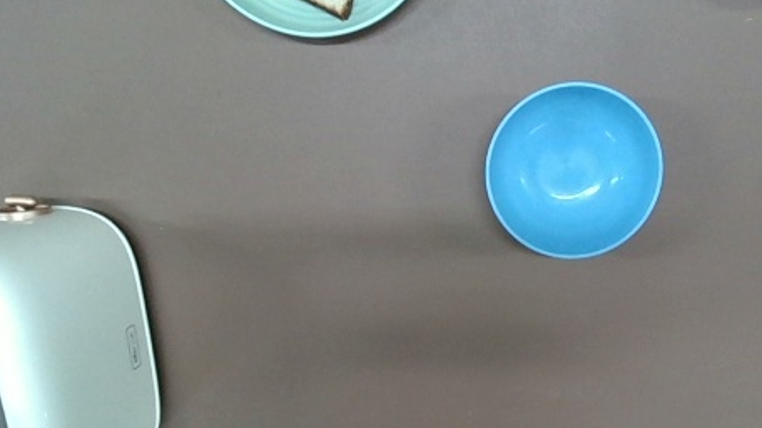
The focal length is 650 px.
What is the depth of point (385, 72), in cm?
52.3
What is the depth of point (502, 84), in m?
0.525
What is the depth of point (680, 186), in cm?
54.6
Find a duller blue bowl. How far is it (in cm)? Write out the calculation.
Location: (575, 156)
Edge pixels: (574, 82), (574, 258)
Apparent size = 258 - 82 = 176 px
Real size: about 13.3 cm
Depth = focal length * real size / apparent size = 650 * 13.3 / 176 = 49.1 cm
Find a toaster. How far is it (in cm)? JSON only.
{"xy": [44, 377], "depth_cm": 42.8}
